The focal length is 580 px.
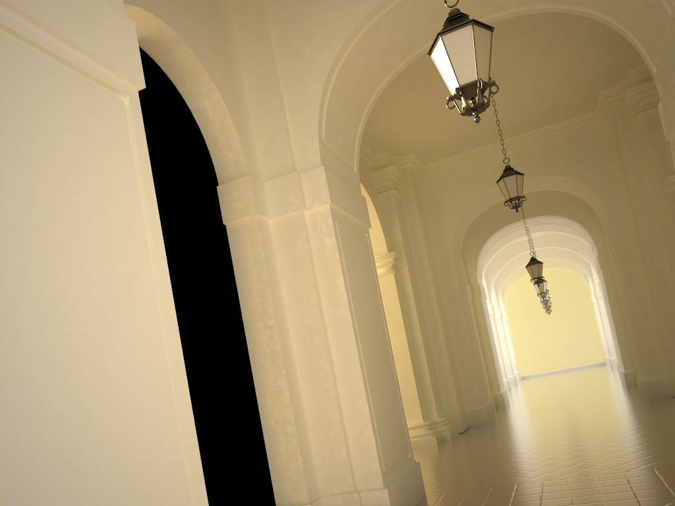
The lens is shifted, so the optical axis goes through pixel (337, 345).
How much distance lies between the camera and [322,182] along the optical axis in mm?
6378

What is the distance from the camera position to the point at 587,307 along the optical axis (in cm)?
3772

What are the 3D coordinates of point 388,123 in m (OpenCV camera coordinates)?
(1.03, -4.47, 11.64)

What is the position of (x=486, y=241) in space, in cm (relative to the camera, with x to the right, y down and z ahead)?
(478, -332, 1850)

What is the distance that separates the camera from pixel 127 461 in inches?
110

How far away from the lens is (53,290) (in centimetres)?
259

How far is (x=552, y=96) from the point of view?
38.8ft

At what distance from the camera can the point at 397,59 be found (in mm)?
7258

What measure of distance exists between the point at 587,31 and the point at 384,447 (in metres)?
7.98

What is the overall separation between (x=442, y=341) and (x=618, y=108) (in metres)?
6.13

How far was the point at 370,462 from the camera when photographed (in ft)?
20.4

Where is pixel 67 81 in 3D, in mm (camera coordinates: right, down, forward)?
(-1377, -1346, 2944)

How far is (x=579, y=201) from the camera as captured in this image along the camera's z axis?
17461mm

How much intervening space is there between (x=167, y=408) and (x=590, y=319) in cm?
3872

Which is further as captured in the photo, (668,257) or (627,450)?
(668,257)

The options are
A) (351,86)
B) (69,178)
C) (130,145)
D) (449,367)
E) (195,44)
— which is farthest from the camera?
(449,367)

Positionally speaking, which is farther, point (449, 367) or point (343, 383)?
point (449, 367)

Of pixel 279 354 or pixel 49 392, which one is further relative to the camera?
pixel 279 354

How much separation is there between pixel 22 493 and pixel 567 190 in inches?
580

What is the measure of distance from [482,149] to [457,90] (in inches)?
409

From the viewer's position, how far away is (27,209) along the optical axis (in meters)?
2.55

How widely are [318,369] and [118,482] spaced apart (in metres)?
3.72

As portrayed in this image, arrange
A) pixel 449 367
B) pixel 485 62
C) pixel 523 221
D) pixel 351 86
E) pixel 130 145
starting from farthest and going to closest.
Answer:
pixel 523 221, pixel 449 367, pixel 351 86, pixel 485 62, pixel 130 145
